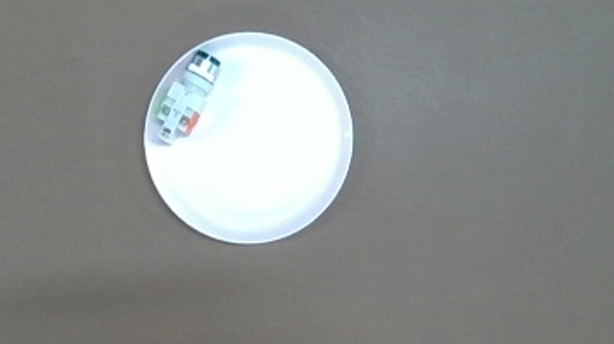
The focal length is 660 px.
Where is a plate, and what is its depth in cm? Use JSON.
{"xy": [260, 166], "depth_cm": 60.2}
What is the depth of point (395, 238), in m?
0.608
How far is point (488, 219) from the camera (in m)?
0.603
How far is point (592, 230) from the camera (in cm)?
60.2
